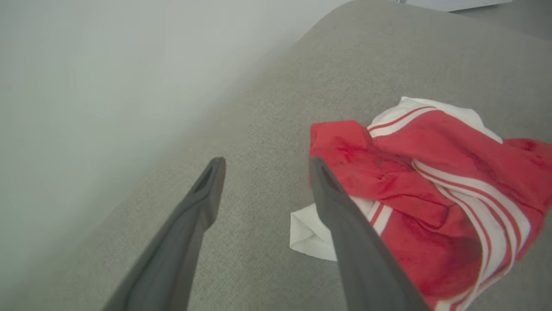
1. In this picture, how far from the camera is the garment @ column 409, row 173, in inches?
It's roughly 7.8 in from the lens.
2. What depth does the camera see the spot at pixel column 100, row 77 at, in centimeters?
I'd estimate 34.1 cm.
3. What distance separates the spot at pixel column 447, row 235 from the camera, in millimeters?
The camera is 171 mm from the spot at pixel column 447, row 235.
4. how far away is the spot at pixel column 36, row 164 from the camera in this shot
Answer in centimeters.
That's 32.8 cm.
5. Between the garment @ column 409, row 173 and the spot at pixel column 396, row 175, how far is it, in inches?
About 0.5 in.
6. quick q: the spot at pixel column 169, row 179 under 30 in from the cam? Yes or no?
yes
